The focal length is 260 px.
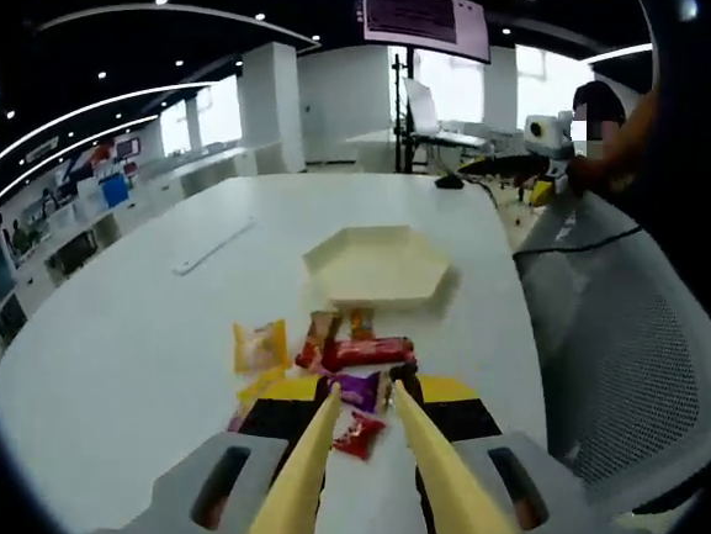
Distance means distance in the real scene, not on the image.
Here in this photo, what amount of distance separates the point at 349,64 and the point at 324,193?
459.9cm

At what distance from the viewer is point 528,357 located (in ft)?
0.74

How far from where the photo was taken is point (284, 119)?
12.367ft

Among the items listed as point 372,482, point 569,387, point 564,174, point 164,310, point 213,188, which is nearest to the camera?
point 372,482

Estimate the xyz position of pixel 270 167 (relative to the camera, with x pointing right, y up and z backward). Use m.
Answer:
(-1.469, 1.697, -4.070)

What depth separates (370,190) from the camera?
2.483 feet

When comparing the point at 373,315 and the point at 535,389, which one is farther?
the point at 373,315

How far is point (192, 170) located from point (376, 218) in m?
2.60

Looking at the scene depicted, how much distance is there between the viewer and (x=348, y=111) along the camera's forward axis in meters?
4.25

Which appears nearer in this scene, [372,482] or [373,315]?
[372,482]

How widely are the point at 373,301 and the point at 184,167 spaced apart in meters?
3.78

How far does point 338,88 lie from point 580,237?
5077mm

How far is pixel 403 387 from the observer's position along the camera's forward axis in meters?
0.10

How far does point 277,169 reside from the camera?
4078mm

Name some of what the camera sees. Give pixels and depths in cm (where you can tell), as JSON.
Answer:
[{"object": "white mesh chair", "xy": [626, 359]}, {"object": "cream hexagonal tray", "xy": [375, 267], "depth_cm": 39.3}, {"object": "cable", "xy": [566, 250]}, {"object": "long white strip", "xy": [216, 246], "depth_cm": 51.4}, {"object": "big white table", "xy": [147, 334]}, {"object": "purple-wrapped snack", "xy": [356, 390], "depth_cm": 20.7}]

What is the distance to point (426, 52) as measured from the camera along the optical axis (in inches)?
127.98

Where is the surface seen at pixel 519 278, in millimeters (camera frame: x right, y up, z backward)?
(266, -19, -364)

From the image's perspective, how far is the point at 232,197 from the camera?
848mm
